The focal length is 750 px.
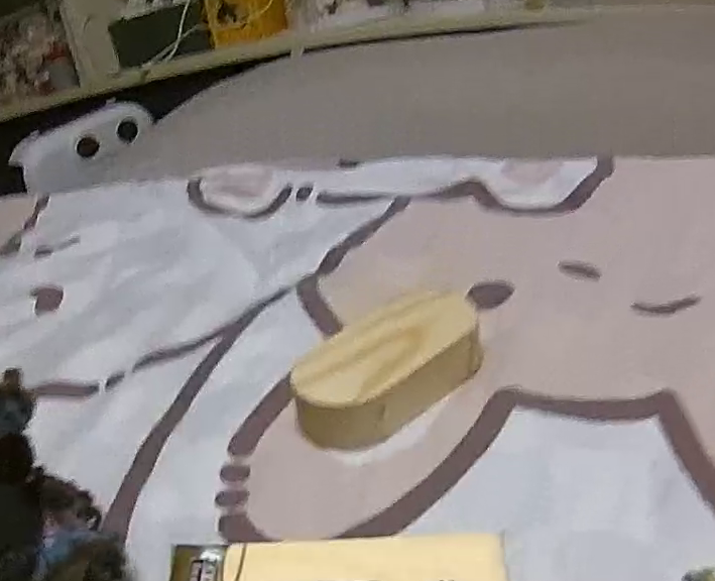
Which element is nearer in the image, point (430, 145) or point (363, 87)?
point (430, 145)

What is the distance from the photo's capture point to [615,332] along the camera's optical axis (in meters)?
0.321

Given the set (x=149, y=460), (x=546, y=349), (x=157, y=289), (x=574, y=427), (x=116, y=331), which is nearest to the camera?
(x=574, y=427)

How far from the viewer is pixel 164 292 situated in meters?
0.432

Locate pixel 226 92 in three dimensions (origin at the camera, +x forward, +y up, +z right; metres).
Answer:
(0.918, 0.254, -0.162)

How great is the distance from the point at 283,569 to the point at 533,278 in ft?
0.890

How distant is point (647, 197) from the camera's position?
0.424 meters

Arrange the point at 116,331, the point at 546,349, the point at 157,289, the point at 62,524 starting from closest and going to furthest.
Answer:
the point at 62,524
the point at 546,349
the point at 116,331
the point at 157,289

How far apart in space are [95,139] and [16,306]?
2.228 feet

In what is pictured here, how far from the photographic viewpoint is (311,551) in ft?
0.432

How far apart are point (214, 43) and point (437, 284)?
2.941ft

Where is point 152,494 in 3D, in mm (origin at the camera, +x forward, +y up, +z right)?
(275, -77, -80)

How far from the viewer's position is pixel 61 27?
3.988ft

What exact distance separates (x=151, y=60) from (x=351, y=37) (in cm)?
35.4

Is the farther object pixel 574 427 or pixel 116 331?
pixel 116 331

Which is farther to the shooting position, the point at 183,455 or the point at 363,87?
the point at 363,87

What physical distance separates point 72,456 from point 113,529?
58 mm

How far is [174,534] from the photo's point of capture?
254 mm

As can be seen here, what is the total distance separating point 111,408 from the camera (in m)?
0.334

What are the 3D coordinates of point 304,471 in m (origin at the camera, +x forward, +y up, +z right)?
(0.275, -0.068, -0.020)

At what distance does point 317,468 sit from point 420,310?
0.290ft

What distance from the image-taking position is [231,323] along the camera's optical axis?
0.385 metres

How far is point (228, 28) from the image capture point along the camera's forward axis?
1.127 metres
